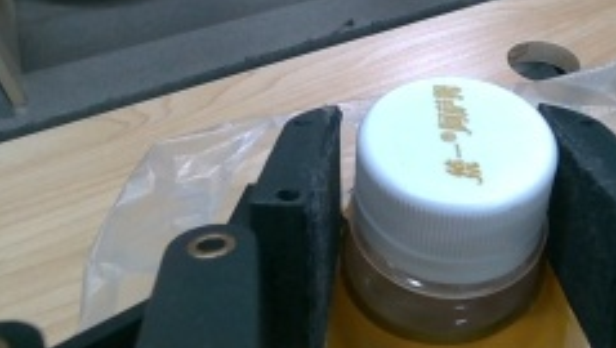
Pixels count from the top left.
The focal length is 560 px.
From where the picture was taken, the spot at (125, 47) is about 149.9 cm away.
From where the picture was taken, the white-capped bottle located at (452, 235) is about 7.1 cm away.
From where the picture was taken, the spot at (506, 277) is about 7.6 cm away.
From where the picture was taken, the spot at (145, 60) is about 145.7 cm away.
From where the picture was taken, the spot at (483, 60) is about 36.9 cm away.
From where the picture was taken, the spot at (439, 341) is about 7.9 cm away.
